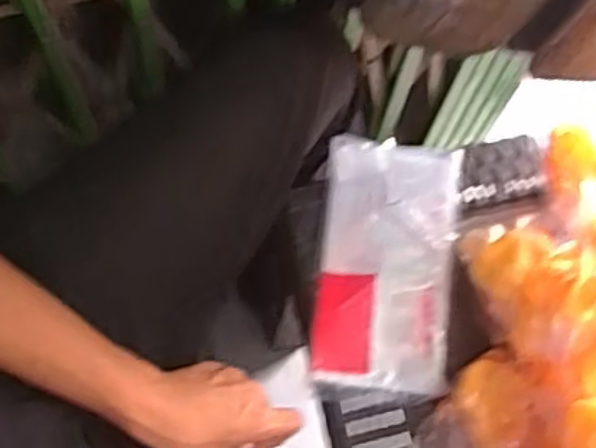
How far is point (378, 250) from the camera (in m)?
0.661
